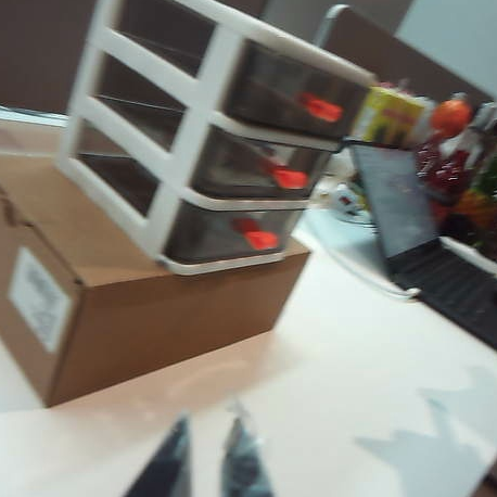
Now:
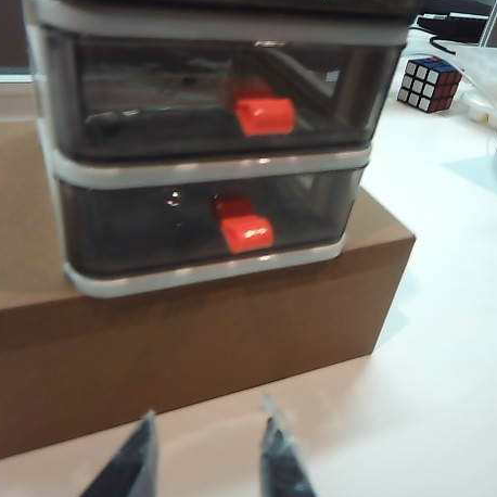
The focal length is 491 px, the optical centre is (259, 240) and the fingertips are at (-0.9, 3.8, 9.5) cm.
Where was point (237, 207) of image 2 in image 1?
[251, 226]
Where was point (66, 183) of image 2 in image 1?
[191, 205]
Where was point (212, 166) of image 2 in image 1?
[256, 202]
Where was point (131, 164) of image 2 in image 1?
[223, 198]
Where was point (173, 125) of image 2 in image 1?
[242, 179]
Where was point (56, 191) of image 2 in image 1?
[174, 209]
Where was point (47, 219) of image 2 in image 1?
[115, 229]
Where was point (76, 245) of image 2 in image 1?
[174, 243]
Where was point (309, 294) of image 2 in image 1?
[263, 282]
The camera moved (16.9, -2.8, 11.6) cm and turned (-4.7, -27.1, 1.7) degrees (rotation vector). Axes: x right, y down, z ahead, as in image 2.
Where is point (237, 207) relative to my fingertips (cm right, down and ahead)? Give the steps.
Same point in image 1: (251, 226)
Lens distortion: small
Corrected for the turn = (251, 226) rotated by (4.7, 27.1, -1.7) degrees = (500, 177)
Parallax in x = 500 - 237 = 263 px
Pixels from centre = 500 - 259 = 241 px
Depth = (focal length * move right - pixels from centre * move ahead) / parallax = (491 * 16.9 - 241 * 11.6) / 263 = (8297.9 - 2795.6) / 263 = 5502.3 / 263 = 20.9 cm
Right of the camera = (x - centre x) * depth / focal length = (237 - 259) * 20.9 / 491 = -0.9 cm
Down from the camera = (y - centre y) * depth / focal length = (207 - 240) * 20.9 / 491 = -1.4 cm
Offset = (right, down, depth) - fingertips = (-0.9, -1.4, 20.9) - (-0.9, 3.8, 9.5) = (0.0, -5.2, 11.4) cm
Between the fingers? no
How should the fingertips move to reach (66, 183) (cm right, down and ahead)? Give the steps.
Same point in image 1: (191, 205)
Lens distortion: small
Corrected for the turn = (191, 205) rotated by (4.7, 27.1, -1.7) degrees = (429, 159)
Parallax in x = 429 - 66 = 363 px
Pixels from centre = 429 - 259 = 170 px
Depth = (focal length * move right - pixels from centre * move ahead) / parallax = (491 * 16.9 - 170 * 11.6) / 363 = (8297.9 - 1972) / 363 = 6325.9 / 363 = 17.4 cm
Right of the camera = (x - centre x) * depth / focal length = (66 - 259) * 17.4 / 491 = -6.8 cm
Down from the camera = (y - centre y) * depth / focal length = (183 - 240) * 17.4 / 491 = -2.0 cm
Offset = (right, down, depth) - fingertips = (-6.8, -2.0, 17.4) - (-0.9, 3.8, 9.5) = (-5.9, -5.8, 7.9) cm
Between the fingers? no
